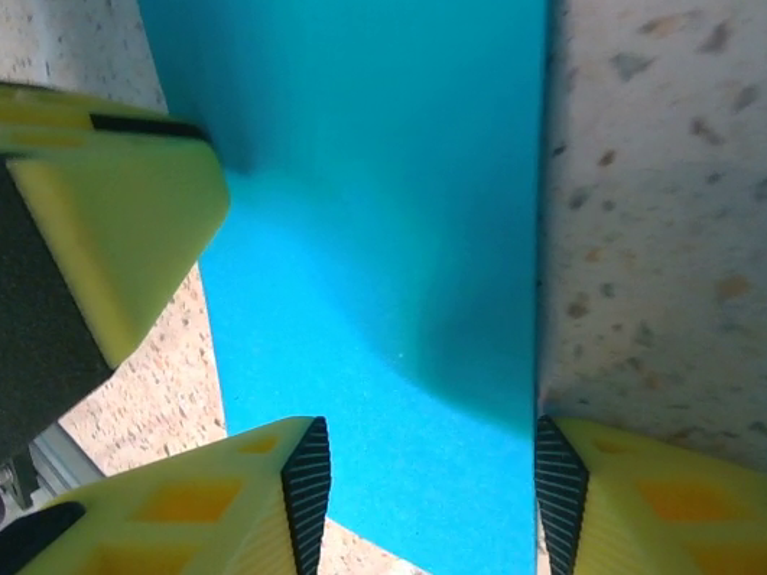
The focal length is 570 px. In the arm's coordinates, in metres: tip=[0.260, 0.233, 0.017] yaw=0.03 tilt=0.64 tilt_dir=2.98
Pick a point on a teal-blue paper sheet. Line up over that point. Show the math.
Teal-blue paper sheet: pixel (350, 32)
Spot straight below the gripper: (469, 408)
Error right in the image: about -0.022 m
Error up in the image: about 0.064 m
Image right, in the arm's axes = (cos(yaw), sin(yaw)) = (cos(0.03), sin(0.03)) = (1.000, 0.030)
Image up, in the arm's axes = (-sin(yaw), cos(yaw)) = (-0.030, 1.000)
Move = error right * image right + error up * image up = -0.022 * (1.000, 0.030) + 0.064 * (-0.030, 1.000) = (-0.024, 0.063) m
New position = tip + move = (0.260, 0.233) + (-0.024, 0.063) = (0.236, 0.296) m
Distance to move = sqrt((-0.024)^2 + 0.063^2) = 0.067 m
Lined up before moving (within 0.02 m)? 0.067 >= 0.02, so no
